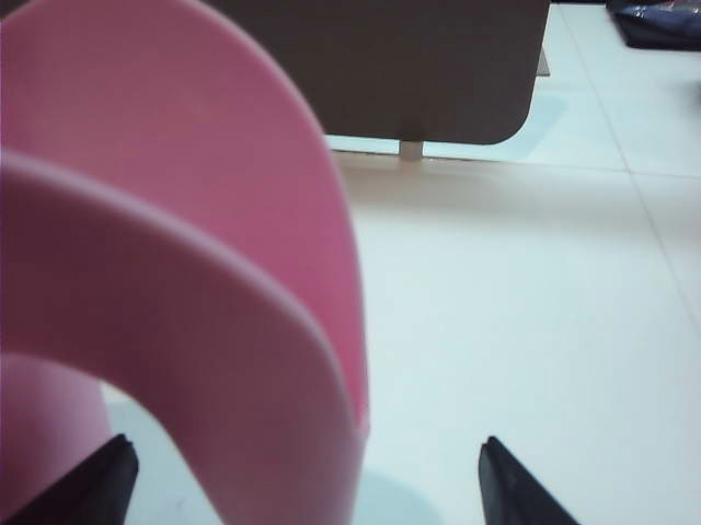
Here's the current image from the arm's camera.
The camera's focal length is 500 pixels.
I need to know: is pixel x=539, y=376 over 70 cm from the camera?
no
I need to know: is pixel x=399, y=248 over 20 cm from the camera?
yes
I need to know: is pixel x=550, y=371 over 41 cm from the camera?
no
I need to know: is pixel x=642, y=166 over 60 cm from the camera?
no
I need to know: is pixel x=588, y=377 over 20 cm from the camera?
yes
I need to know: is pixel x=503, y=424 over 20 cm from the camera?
yes
